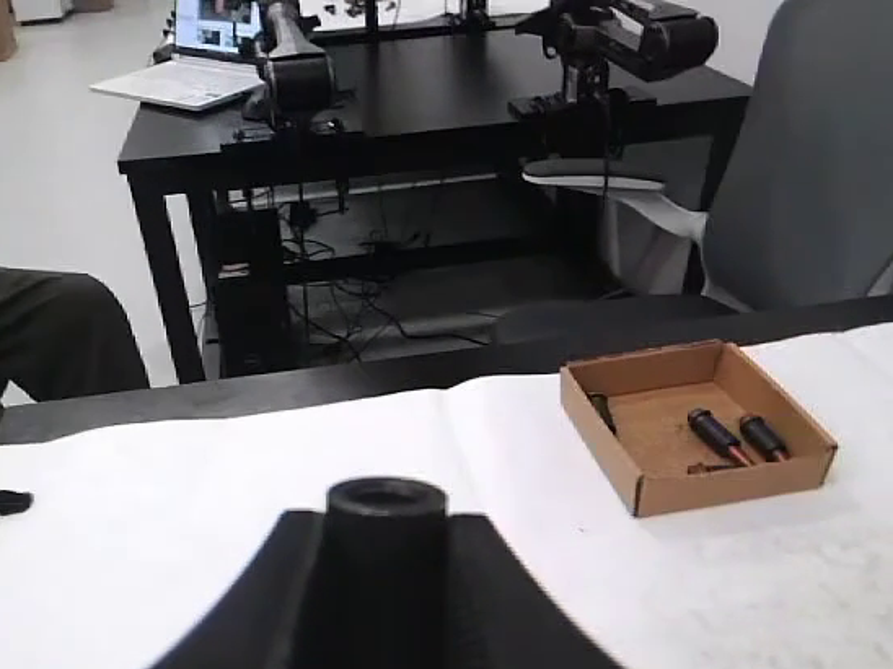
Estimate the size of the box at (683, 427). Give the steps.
True size ~ 16.5 cm
Edge pixels: (587, 442), (802, 409)
Size in the image = sqrt((802 - 587)**2 + (442 - 409)**2) = 218 px
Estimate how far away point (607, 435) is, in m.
0.623
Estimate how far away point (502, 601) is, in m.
0.089
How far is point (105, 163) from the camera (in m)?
3.571
